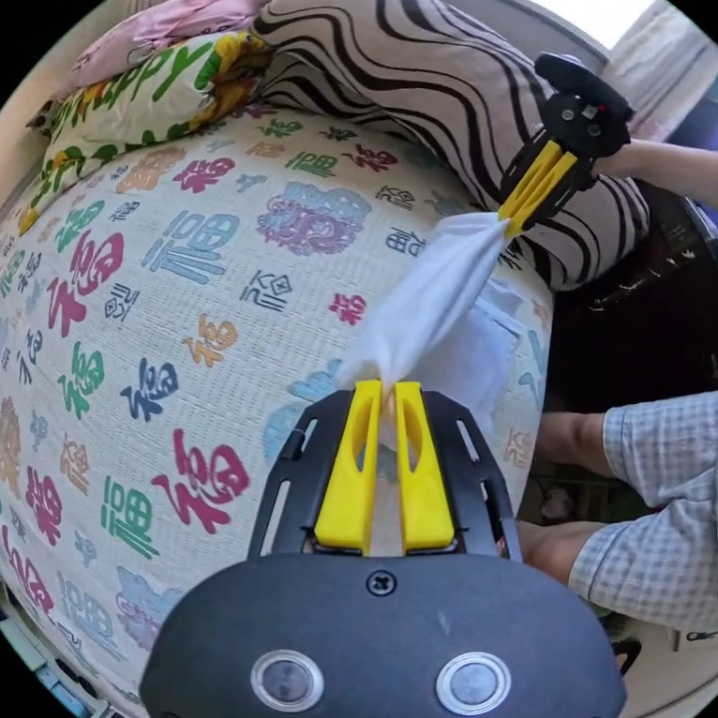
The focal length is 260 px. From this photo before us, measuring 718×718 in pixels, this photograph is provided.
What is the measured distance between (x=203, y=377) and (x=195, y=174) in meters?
0.459

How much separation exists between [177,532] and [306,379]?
26.6cm

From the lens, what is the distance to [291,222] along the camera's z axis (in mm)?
409

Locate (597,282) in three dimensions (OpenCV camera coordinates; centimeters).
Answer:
(54.2, -19.0, 43.5)

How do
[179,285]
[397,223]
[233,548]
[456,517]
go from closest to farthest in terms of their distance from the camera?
[456,517] → [233,548] → [179,285] → [397,223]

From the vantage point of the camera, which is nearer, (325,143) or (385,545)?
(385,545)

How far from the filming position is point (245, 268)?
367 mm

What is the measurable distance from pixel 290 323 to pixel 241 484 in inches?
8.26

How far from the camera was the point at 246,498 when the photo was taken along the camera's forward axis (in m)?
0.268

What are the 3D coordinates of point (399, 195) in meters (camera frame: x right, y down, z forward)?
(0.075, -0.338, 0.483)

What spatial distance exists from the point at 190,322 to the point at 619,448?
75.8 cm

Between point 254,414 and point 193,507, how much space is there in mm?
144

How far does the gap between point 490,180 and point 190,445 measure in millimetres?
638

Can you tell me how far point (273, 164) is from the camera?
0.461 m

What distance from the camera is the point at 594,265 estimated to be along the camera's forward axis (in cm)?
38.7

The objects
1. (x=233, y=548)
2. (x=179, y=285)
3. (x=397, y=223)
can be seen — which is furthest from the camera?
(x=397, y=223)

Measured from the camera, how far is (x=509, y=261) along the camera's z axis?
1.538 ft

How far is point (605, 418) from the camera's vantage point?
37.2 centimetres

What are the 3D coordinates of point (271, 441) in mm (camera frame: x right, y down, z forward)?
(-105, 94, 293)

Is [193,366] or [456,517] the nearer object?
[456,517]

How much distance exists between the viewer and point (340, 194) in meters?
0.452

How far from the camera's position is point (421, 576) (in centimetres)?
4.3

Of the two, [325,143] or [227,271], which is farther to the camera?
[325,143]
